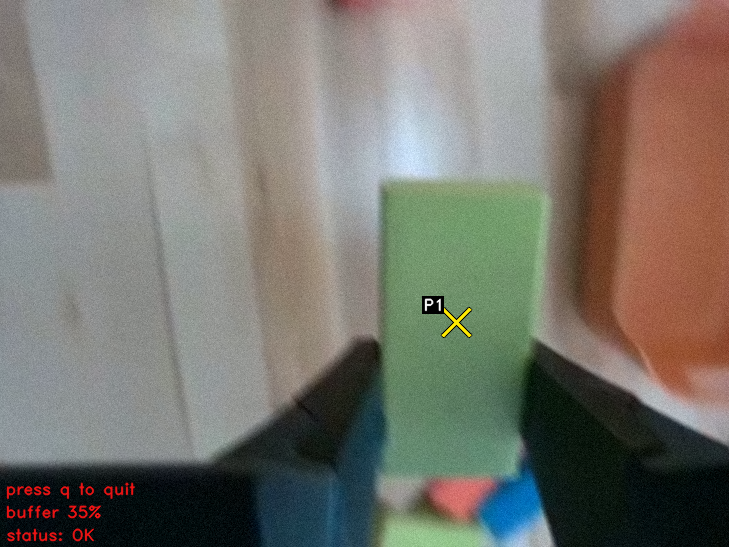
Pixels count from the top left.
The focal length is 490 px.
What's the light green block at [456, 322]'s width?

1.1 inches

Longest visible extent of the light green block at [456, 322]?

2.4 inches

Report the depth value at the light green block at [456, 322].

3.7 inches

